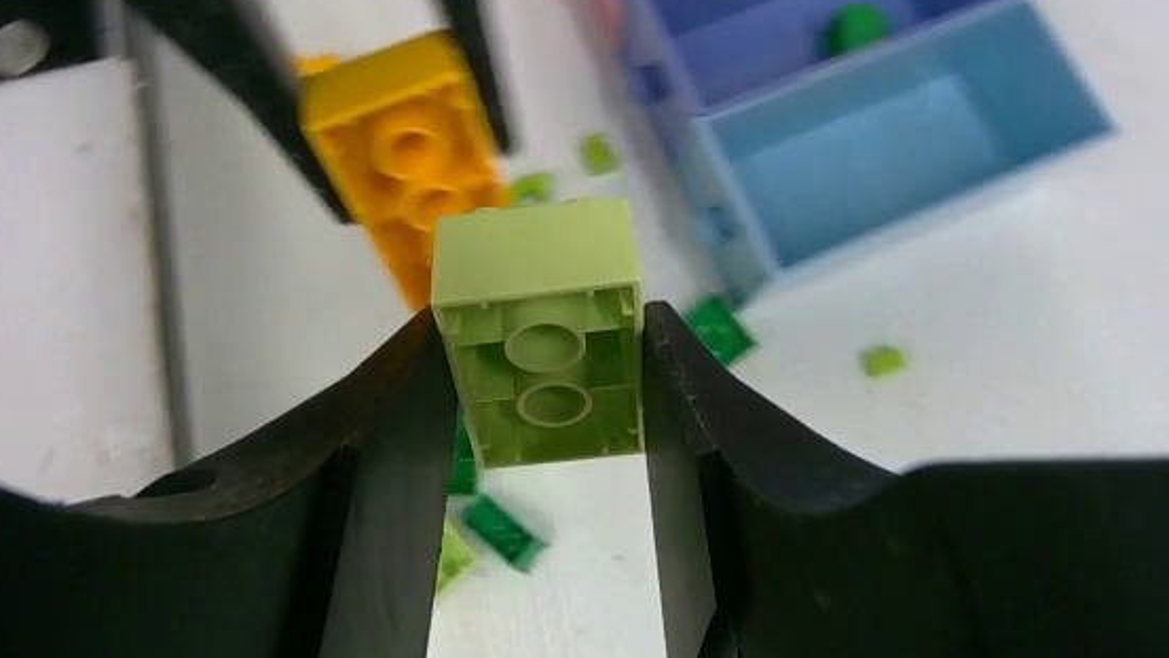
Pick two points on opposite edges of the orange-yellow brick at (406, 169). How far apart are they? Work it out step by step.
True span ≈ 3.4 cm
Edge pixels: (343, 202), (486, 130)
Span in the image = √((486 − 343)² + (202 − 130)²) = 160 px
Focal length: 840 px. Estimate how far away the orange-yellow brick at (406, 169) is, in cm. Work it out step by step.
Depth = focal length × true span / span in the image = 840 × 3.4 / 160 = 17.9 cm
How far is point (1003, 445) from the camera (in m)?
0.379
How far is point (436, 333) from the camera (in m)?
0.128
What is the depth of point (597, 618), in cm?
35.6
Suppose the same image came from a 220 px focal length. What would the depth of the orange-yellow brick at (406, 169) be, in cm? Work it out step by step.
Depth = focal length × true span / span in the image = 220 × 3.4 / 160 = 4.7 cm
